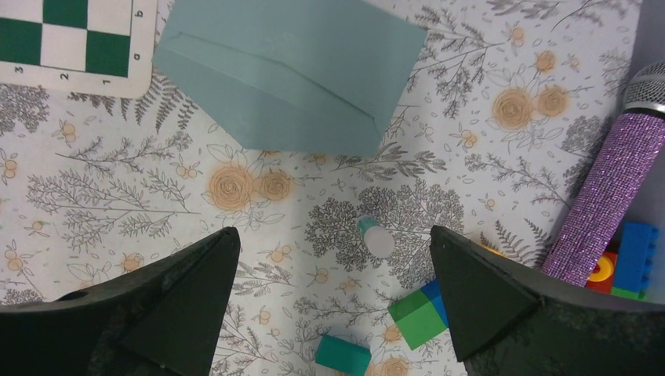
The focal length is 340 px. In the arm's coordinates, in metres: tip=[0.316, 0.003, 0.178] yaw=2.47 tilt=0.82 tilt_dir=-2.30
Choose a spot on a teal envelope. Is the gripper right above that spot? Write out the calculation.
Teal envelope: pixel (292, 66)
Where the gripper would land: (325, 200)
Offset right in the image: about -0.029 m
Offset up in the image: about 0.124 m
Image right, in the arm's axes = (cos(yaw), sin(yaw)) = (cos(2.47), sin(2.47)) = (-0.783, 0.622)
Image up, in the arm's axes = (-sin(yaw), cos(yaw)) = (-0.622, -0.783)
Move = offset right * image right + offset up * image up = -0.029 * (-0.783, 0.622) + 0.124 * (-0.622, -0.783) = (-0.054, -0.115) m
New position = tip + move = (0.316, 0.003) + (-0.054, -0.115) = (0.262, -0.112) m
Distance to move = sqrt((-0.054)^2 + (-0.115)^2) = 0.127 m
Lined up (within 0.02 m)? 0.127 >= 0.02, so no
